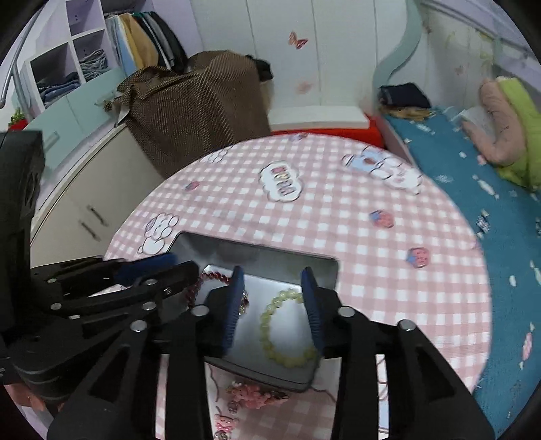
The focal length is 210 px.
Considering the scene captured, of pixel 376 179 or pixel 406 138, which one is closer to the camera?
pixel 376 179

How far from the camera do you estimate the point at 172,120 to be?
2.331 feet

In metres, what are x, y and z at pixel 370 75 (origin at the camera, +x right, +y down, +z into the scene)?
(0.671, -0.965, 1.027)

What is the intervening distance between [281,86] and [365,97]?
0.590 meters

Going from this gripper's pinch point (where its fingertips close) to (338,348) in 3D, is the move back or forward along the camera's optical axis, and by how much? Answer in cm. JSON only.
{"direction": "back", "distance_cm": 6.6}

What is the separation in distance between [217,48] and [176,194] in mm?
1295

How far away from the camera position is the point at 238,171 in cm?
34.8

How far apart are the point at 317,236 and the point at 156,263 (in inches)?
6.74

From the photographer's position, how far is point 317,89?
1199mm

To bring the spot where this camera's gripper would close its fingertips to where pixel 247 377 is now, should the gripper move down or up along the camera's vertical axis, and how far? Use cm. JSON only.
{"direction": "down", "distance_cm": 5.7}

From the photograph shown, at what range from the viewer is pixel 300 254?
148 millimetres

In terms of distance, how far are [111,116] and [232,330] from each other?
3.536ft

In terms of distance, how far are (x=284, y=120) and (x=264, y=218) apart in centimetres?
111.5

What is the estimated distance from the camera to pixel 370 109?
1.218m

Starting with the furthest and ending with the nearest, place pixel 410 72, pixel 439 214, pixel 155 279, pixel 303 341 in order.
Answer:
1. pixel 410 72
2. pixel 439 214
3. pixel 303 341
4. pixel 155 279

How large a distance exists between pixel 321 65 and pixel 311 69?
0.248ft

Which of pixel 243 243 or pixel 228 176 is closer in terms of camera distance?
pixel 243 243

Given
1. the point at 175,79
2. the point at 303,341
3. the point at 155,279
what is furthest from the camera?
the point at 175,79

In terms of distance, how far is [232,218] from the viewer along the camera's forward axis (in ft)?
0.914

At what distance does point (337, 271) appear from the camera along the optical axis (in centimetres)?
13.5

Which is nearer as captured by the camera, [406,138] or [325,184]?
[325,184]

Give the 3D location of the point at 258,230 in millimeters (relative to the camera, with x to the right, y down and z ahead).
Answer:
(-15, 12, 257)

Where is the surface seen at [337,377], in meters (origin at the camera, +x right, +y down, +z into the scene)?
(0.058, 0.135, 0.135)

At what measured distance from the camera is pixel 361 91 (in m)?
1.138

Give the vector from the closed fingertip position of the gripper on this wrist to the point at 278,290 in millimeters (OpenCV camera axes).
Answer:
(7, 33, 69)

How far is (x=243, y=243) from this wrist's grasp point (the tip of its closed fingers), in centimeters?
4.4

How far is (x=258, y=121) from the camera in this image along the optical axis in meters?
0.984
